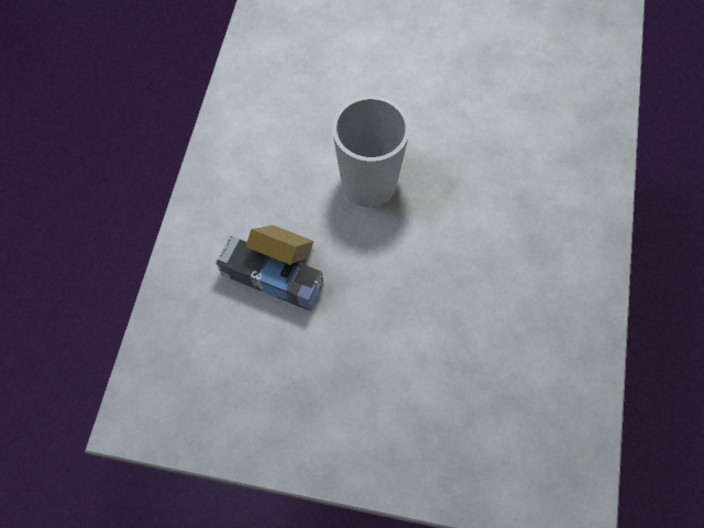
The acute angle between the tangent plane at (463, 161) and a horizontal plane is 0 degrees.
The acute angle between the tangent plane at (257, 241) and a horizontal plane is 32 degrees.
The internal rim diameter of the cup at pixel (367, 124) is 0.077m.
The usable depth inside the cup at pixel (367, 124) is 0.120m.
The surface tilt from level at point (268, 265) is 0 degrees.
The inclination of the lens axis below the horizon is 67 degrees.
